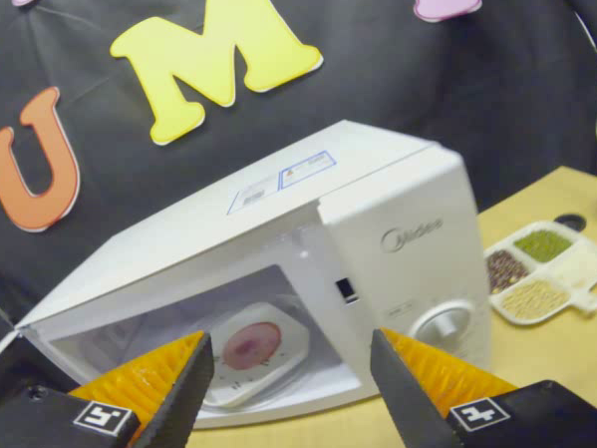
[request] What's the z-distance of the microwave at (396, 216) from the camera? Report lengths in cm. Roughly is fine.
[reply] 16
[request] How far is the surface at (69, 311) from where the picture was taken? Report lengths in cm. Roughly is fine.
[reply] 21
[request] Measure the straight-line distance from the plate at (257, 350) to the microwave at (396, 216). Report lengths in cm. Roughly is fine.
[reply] 28
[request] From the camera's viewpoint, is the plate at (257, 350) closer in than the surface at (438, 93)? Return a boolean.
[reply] True
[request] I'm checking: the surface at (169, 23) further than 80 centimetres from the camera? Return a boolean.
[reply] False
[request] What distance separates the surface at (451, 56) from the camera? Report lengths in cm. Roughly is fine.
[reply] 46
